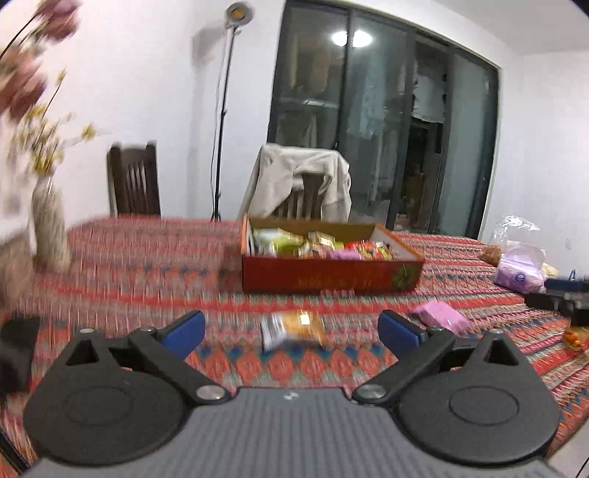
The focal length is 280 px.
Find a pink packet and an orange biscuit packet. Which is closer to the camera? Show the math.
Pink packet: at (440, 316), depth ~ 38.2 cm
Orange biscuit packet: at (292, 327), depth ~ 34.7 cm
Comparison: 34.7 < 38.2
Closer to the camera: orange biscuit packet
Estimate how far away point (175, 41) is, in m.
1.13
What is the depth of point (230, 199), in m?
2.04
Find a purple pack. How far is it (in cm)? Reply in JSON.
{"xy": [520, 265], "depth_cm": 51.7}
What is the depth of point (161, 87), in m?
1.14
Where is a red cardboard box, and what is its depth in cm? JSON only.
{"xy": [331, 276], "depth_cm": 45.1}
